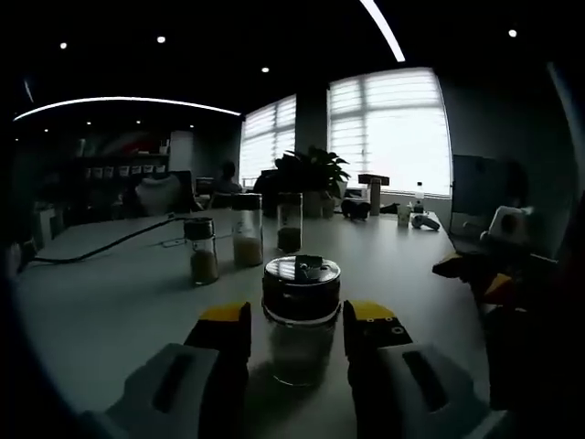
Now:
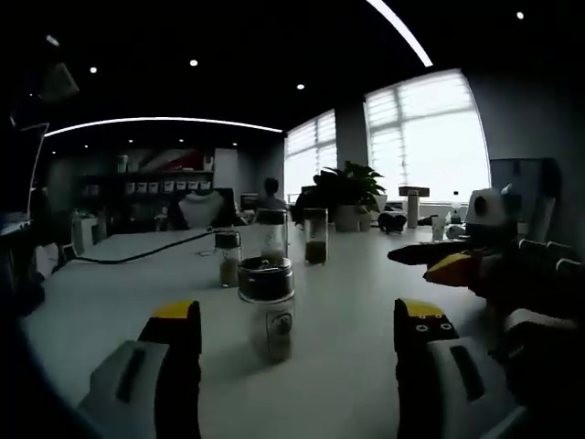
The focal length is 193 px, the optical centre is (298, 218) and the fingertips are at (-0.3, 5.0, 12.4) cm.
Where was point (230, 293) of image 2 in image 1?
[206, 292]
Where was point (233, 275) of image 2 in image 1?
[209, 271]
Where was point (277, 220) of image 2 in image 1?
[251, 205]
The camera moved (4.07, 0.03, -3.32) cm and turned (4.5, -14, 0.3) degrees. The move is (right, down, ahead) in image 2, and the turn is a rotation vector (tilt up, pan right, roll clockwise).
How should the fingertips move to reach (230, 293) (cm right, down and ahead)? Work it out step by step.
In image 1: (206, 292)
Lens distortion: too large to triangulate
Depth ≈ 26.5 cm
Right of the camera ≈ -10.4 cm
Down from the camera ≈ 11.3 cm
From the fingertips = (right, down, depth) - fingertips = (-10.4, 11.3, 26.5) - (-0.3, 5.0, 12.4) = (-10.1, 6.3, 14.1) cm
If I closed now, would that point be between the fingertips? no
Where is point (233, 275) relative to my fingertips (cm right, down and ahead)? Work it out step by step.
In image 1: (209, 271)
Lens distortion: too large to triangulate
Depth ≈ 28.8 cm
Right of the camera ≈ -10.5 cm
Down from the camera ≈ 9.1 cm
From the fingertips = (right, down, depth) - fingertips = (-10.5, 9.1, 28.8) - (-0.3, 5.0, 12.4) = (-10.2, 4.1, 16.4) cm
If I closed now, would that point be between the fingertips? no
